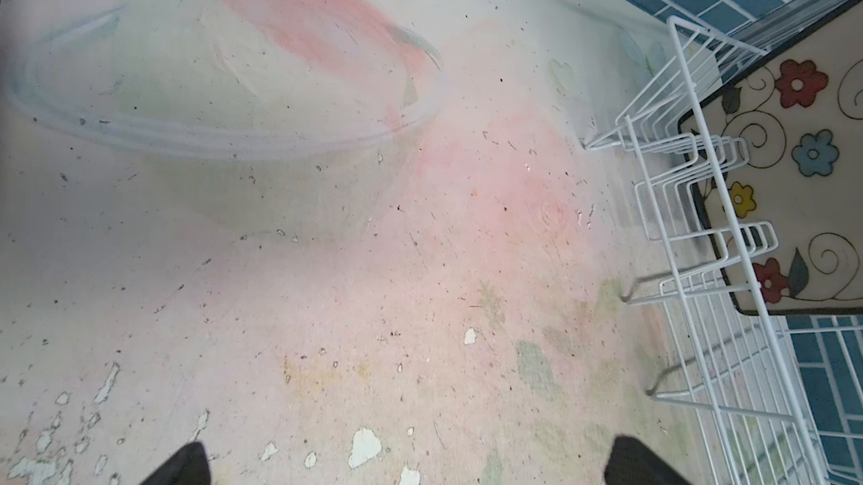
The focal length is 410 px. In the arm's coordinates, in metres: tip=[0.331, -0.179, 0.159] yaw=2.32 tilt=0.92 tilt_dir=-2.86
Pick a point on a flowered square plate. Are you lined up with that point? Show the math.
Flowered square plate: pixel (850, 176)
Spot straight below the gripper: (258, 408)
Offset right in the image ≈ 0.419 m
Offset up in the image ≈ 0.155 m
Image right, in the arm's axes = (cos(yaw), sin(yaw)) = (cos(2.32), sin(2.32)) = (-0.681, 0.732)
Image up, in the arm's axes = (-sin(yaw), cos(yaw)) = (-0.732, -0.681)
Move = offset right · image right + offset up · image up = 0.419 · (-0.681, 0.732) + 0.155 · (-0.732, -0.681) = (-0.399, 0.201) m
Goal = tip + move = (0.331, -0.179) + (-0.399, 0.201) = (-0.068, 0.022) m
Distance to move = √((-0.399)² + 0.201²) = 0.447 m
Lined up (within 0.02 m)? 0.447 ≥ 0.02, so no
